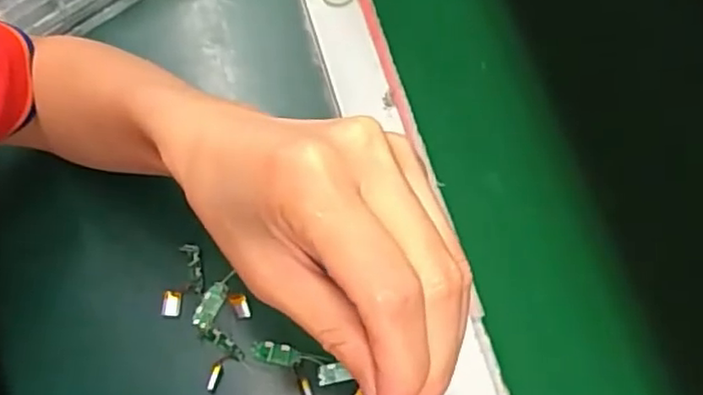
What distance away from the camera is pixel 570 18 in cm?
108.0

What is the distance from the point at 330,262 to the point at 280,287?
36 mm

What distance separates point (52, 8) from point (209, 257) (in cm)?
20.9

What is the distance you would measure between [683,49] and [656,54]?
0.035 meters

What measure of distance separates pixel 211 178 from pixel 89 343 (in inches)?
9.09

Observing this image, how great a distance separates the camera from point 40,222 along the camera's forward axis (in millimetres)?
437

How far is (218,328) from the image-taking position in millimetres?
408

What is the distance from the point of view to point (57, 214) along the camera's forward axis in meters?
0.438

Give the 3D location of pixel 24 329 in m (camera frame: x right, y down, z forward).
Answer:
(-0.198, 0.080, 0.411)

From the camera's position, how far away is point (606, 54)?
1.054 metres

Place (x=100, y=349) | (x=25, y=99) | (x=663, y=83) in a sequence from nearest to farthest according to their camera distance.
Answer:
(x=25, y=99), (x=100, y=349), (x=663, y=83)

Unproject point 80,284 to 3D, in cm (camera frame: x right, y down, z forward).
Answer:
(-16.9, 5.4, 42.2)

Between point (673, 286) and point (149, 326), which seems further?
point (673, 286)

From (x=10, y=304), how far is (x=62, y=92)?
0.149 m

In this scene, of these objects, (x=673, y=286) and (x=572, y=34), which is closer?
(x=673, y=286)

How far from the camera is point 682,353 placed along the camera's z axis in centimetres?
90.4

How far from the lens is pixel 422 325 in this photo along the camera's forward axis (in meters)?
0.177

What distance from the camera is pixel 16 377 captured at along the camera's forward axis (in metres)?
0.399

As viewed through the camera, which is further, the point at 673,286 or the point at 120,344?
the point at 673,286

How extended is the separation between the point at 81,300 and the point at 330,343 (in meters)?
0.267

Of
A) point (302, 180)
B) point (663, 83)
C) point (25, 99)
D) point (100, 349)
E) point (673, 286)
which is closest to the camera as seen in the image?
point (302, 180)

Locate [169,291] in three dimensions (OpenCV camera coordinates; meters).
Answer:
(-0.112, 0.058, 0.416)

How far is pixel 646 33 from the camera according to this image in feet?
3.329
